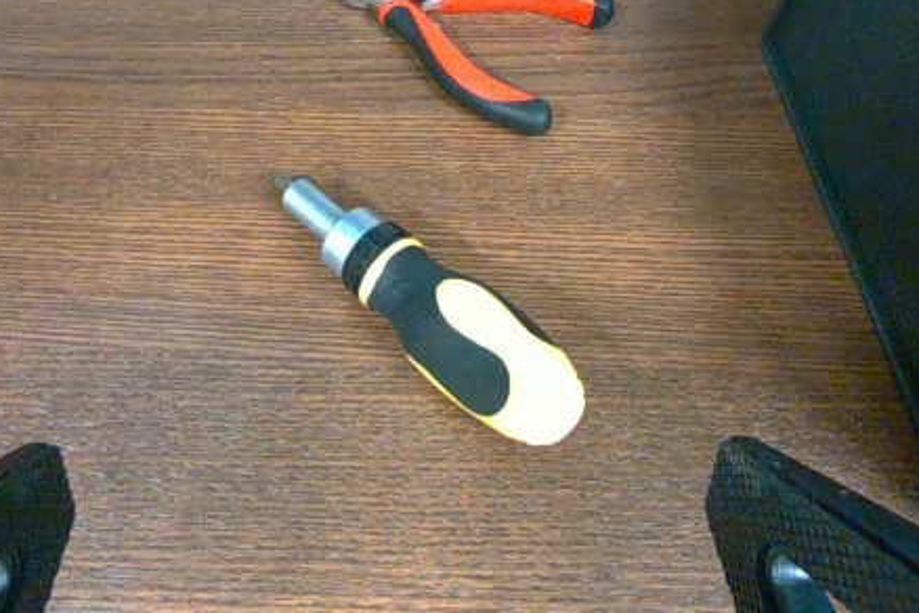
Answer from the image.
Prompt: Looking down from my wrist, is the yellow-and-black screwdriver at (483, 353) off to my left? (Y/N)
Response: N.

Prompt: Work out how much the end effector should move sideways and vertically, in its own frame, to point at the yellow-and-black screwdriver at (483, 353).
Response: Right 0.9 inches; down 1.2 inches.

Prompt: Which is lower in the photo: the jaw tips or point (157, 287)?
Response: The jaw tips.

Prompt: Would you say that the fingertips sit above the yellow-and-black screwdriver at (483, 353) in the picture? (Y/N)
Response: N.

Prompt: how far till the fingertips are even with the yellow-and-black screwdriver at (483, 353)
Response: Roughly 2.8 inches.

